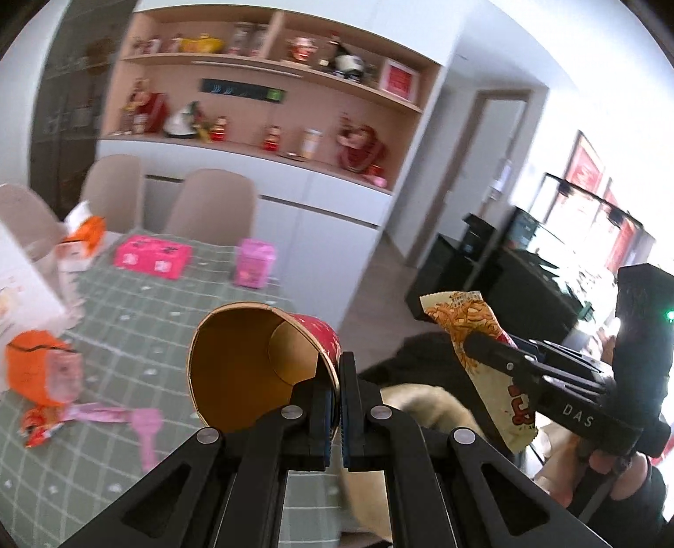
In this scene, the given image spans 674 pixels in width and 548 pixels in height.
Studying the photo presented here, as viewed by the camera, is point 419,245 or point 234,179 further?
point 419,245

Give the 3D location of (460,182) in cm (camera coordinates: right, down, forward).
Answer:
(131.8, -99.1, 257.2)

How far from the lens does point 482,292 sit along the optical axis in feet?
6.744

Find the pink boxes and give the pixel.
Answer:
(153, 256)

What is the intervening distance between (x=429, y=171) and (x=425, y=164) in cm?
18.3

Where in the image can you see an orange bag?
[41, 373]

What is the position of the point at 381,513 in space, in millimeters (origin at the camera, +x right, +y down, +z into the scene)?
(57, 299, 236)

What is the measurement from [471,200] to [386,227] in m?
1.636

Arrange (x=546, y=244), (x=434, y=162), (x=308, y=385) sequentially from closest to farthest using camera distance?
1. (x=308, y=385)
2. (x=546, y=244)
3. (x=434, y=162)

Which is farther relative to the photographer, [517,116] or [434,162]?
[434,162]

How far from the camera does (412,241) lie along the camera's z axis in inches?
123.17

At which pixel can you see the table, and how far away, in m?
(127,342), 0.344 m

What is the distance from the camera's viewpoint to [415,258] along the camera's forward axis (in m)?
3.163

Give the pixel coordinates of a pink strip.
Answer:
(114, 417)

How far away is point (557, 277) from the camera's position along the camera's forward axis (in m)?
1.450

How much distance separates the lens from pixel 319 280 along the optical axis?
150.8 centimetres

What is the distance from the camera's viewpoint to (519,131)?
1.605 metres

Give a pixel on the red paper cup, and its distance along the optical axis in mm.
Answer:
(263, 364), 150 mm

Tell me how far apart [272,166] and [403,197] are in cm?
272.0

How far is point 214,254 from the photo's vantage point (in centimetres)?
66.7

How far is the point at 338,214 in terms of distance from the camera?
1333mm

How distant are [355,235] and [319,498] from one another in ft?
4.070

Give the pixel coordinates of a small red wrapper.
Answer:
(39, 425)
